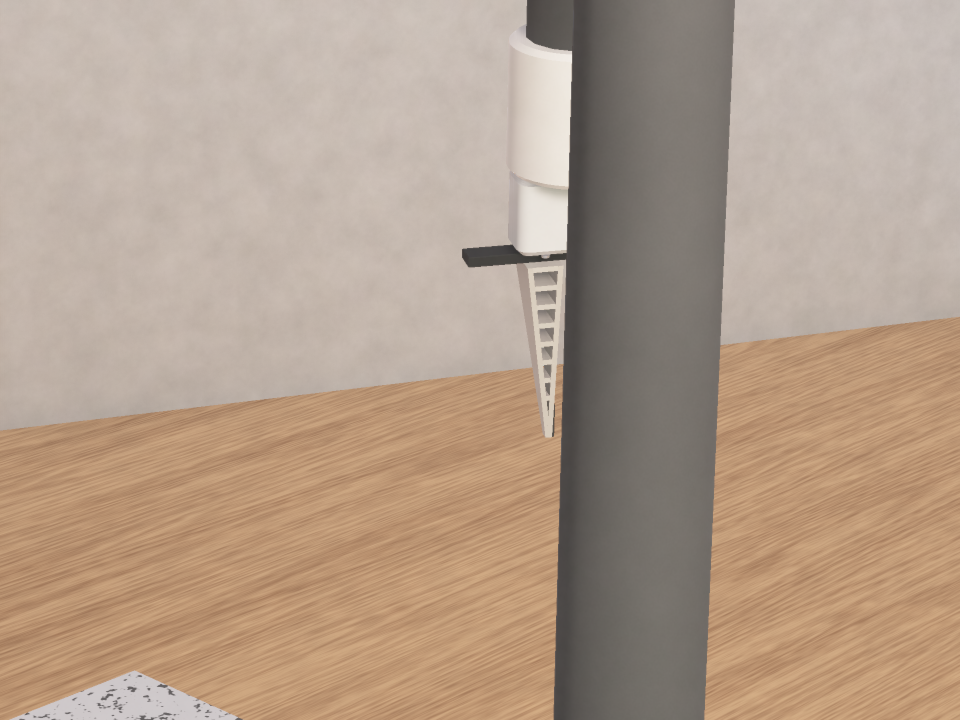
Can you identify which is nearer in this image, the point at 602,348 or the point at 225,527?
the point at 602,348

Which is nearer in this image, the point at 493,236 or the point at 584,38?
the point at 584,38

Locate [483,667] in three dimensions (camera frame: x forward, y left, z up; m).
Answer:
(3.114, -0.004, -0.369)

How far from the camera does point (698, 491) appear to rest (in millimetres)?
887

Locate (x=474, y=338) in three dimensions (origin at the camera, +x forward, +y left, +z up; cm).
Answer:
(415.9, 0.9, 3.4)

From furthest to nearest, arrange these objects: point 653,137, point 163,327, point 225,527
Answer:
point 163,327 > point 225,527 > point 653,137

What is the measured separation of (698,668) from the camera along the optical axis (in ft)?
2.976

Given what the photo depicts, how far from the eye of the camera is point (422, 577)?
11.070ft

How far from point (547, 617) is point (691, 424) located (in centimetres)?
240.0

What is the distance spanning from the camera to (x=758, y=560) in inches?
135.94

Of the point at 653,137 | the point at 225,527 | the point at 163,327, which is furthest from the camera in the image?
the point at 163,327

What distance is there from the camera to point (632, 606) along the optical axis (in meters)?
0.888

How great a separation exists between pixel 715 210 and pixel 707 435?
0.078 m

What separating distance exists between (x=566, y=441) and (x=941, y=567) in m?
2.627

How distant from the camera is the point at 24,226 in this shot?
380.0cm

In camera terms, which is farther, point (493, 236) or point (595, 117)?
point (493, 236)

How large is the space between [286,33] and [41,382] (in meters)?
0.637

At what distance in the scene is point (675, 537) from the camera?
0.885 meters

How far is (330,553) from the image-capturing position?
3.446 metres

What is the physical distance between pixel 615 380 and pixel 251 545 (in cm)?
263.0

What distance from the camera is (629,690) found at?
35.23 inches

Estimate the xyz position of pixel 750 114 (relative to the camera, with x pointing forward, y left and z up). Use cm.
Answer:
(424.5, -44.2, 40.1)

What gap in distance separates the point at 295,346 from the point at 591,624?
315.9 centimetres
